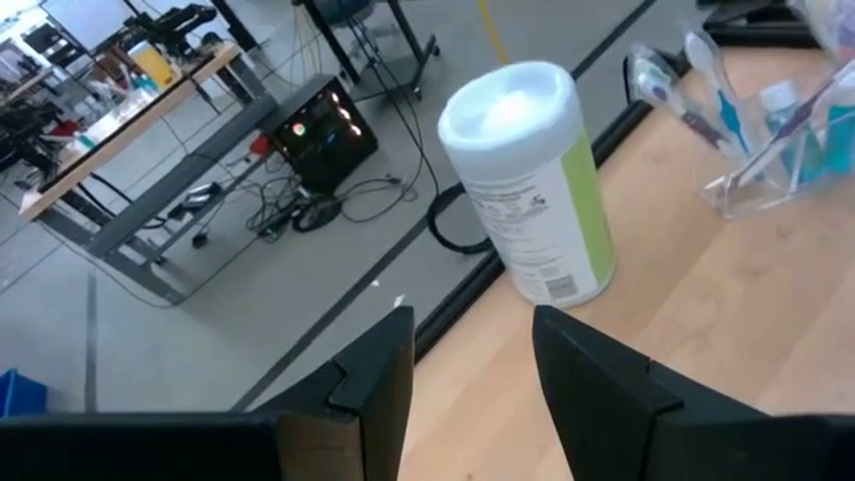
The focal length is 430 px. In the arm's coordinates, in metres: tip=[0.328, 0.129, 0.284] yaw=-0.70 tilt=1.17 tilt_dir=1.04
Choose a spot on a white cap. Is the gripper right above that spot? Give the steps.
White cap: pixel (779, 95)
Spot straight below the gripper: below the picture
Gap right in the picture ≈ 0.235 m
Gap up in the picture ≈ 0.282 m
Picture right, in the arm's axes = (cos(yaw), sin(yaw)) = (cos(-0.70), sin(-0.70)) = (0.765, -0.644)
Picture up, in the arm's axes = (-sin(yaw), cos(yaw)) = (0.644, 0.765)
Move = gap right * picture right + gap up * picture up = 0.235 * (0.765, -0.644) + 0.282 * (0.644, 0.765) = (0.361, 0.064) m
New position = tip + move = (0.328, 0.129) + (0.361, 0.064) = (0.689, 0.193) m
Length of the move = sqrt(0.361^2 + 0.064^2) = 0.367 m
Lined up (within 0.02 m)? 0.367 >= 0.02, so no
